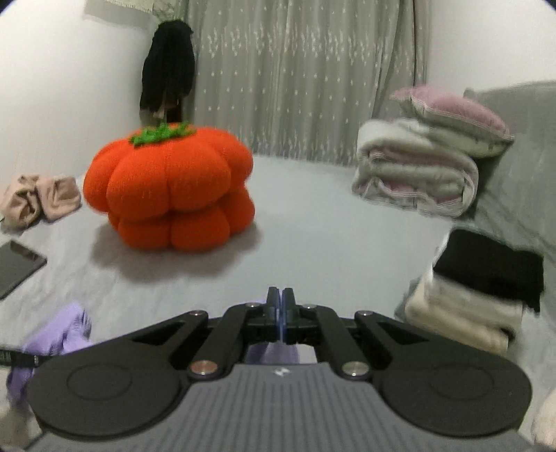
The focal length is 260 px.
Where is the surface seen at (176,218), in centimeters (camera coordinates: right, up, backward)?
(-21.2, 2.6, -49.7)

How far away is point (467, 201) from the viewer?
78.5 centimetres

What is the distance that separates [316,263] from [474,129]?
0.82m

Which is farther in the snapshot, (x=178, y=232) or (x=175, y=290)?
(x=178, y=232)

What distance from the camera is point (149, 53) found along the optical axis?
1866mm

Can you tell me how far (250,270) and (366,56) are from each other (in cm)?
228.7

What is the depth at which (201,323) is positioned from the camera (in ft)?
0.27

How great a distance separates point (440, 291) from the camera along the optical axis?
32.0 cm

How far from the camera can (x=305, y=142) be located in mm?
2278

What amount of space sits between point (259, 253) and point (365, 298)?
0.24 metres

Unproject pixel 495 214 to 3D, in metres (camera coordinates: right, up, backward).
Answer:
(0.800, 0.061, -0.716)

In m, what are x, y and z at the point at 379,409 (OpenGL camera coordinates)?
(0.021, -0.038, -0.043)

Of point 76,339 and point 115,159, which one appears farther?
point 115,159

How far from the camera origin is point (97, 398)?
0.04 m

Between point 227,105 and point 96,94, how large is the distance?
50.17 inches

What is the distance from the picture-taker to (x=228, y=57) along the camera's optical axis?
207.3 centimetres

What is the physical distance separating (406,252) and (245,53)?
2.35 metres

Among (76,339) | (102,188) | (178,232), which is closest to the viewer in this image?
(76,339)

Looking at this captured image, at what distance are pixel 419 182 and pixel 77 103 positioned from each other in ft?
7.51

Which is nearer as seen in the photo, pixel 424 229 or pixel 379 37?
pixel 424 229

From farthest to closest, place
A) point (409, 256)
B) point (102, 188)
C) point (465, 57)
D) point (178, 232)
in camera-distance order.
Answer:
point (465, 57)
point (409, 256)
point (178, 232)
point (102, 188)

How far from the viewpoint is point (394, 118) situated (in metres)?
2.10

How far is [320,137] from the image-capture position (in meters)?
2.28
